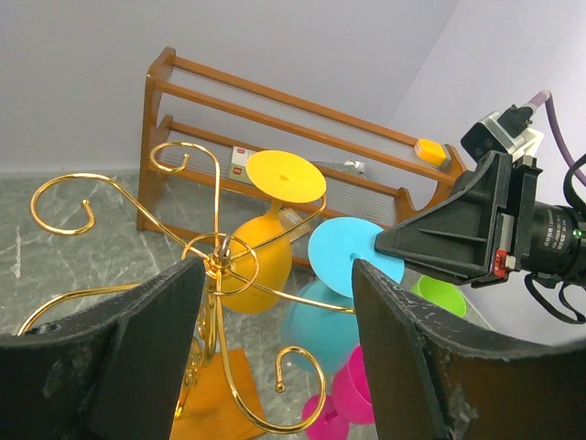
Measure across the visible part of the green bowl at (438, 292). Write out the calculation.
Physical span ≈ 7.9 cm
Edge pixels: (418, 281), (465, 305)
Span in pixels = √((465 − 418)² + (305 − 281)²) = 53 px
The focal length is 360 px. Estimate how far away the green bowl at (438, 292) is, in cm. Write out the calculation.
Distance from the camera = focal length × physical span ÷ span in pixels = 360 × 7.9 ÷ 53 = 53.7 cm
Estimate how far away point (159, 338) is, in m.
0.101
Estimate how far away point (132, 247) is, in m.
0.623
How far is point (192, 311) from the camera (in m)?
0.133
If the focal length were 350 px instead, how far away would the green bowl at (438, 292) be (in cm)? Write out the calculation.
Distance from the camera = focal length × physical span ÷ span in pixels = 350 × 7.9 ÷ 53 = 52.2 cm
